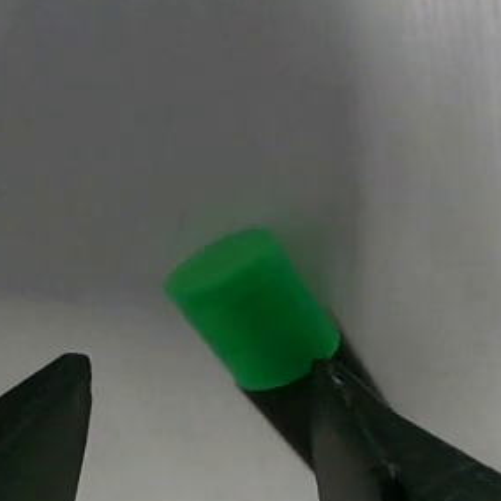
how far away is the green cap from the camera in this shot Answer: 5.7 inches
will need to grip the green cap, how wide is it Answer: 1.0 inches
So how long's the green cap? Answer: 1.4 inches
